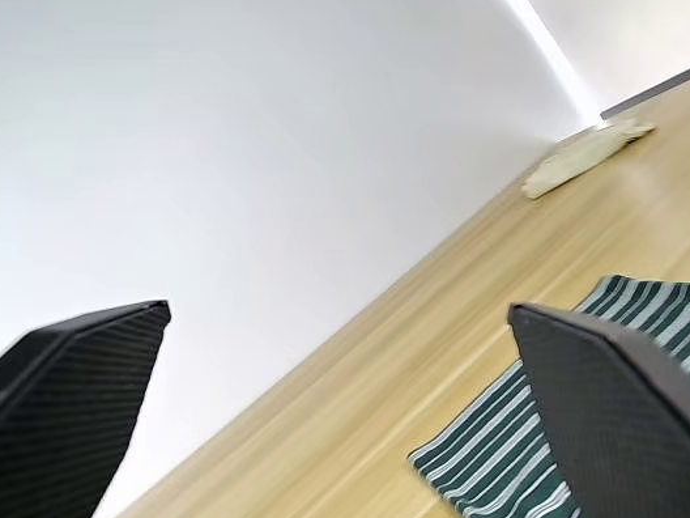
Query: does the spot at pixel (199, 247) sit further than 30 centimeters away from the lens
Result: Yep
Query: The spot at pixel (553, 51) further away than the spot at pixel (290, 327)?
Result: Yep
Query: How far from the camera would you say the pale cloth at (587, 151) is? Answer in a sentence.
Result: The camera is separated from the pale cloth at (587, 151) by 76 centimeters.
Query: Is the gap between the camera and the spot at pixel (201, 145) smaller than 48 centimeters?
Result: Nope
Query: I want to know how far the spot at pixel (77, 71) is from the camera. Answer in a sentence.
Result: The spot at pixel (77, 71) is at a depth of 67 centimeters.
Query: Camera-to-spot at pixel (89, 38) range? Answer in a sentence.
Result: The range from the camera to the spot at pixel (89, 38) is 68 centimeters.
